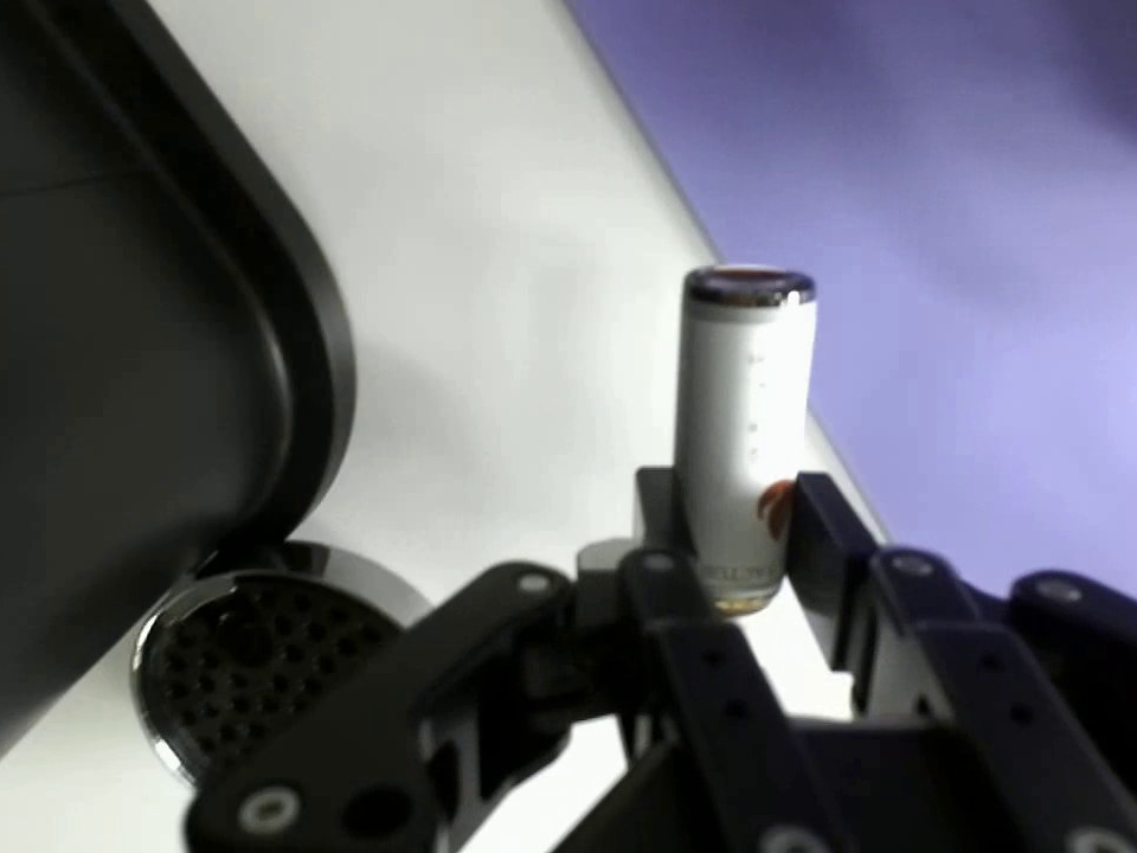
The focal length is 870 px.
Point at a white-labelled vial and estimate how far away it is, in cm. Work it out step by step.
Location: (746, 390)
Edge pixels: (675, 437), (803, 445)
Apparent size = sqrt((803 - 675)^2 + (445 - 437)^2) = 128 px
True size ≈ 2.2 cm
Distance = focal length * true size / apparent size = 870 * 2.2 / 128 = 15.0 cm
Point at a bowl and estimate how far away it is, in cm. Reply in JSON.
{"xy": [262, 664], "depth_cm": 22.5}
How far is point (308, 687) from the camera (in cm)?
22.7
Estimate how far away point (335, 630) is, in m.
0.219
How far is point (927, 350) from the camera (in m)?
0.199
